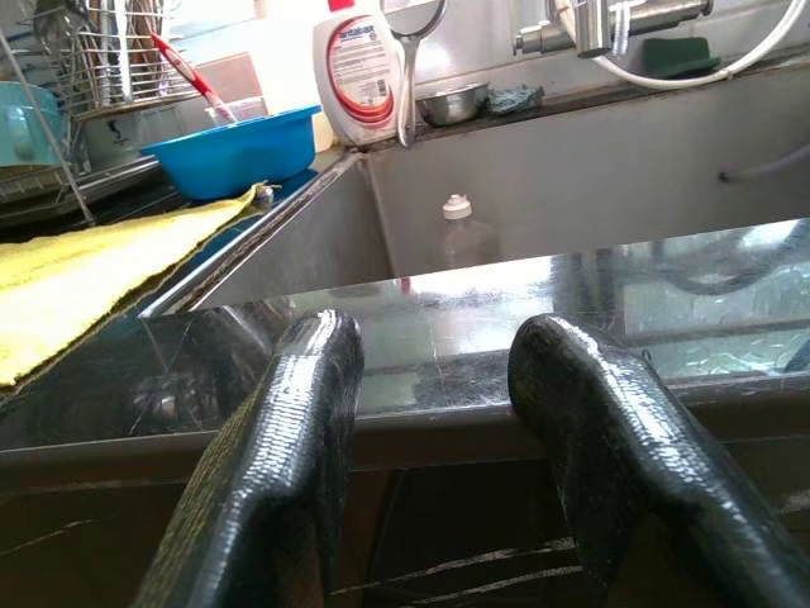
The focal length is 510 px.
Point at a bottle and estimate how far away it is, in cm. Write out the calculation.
Location: (356, 50)
Edges: (315, 72), (401, 72)
Size in pixels = 401 − 315 = 86 px
Physical size ≈ 9.2 cm
Distance from the camera = focal length × physical size ÷ size in pixels = 510 × 9.2 ÷ 86 = 54.6 cm
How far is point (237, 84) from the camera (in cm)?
62.3
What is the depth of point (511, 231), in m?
0.593
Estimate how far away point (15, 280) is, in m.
0.321
